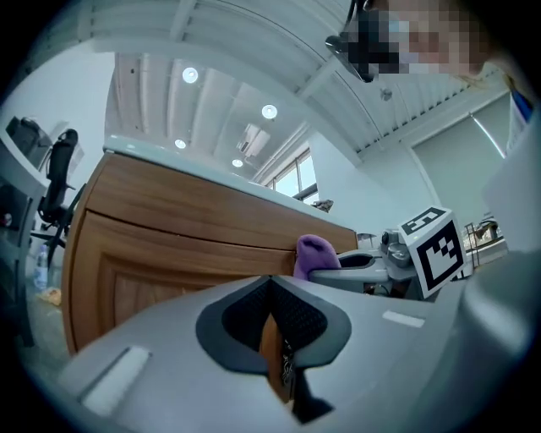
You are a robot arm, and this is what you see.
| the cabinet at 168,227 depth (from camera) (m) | 0.111 |
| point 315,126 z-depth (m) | 1.792 |
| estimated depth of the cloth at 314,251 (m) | 0.165 |
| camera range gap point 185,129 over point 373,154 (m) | 1.763 |
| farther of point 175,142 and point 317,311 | point 175,142 |
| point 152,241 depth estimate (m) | 0.098 |
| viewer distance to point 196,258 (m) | 0.119 |
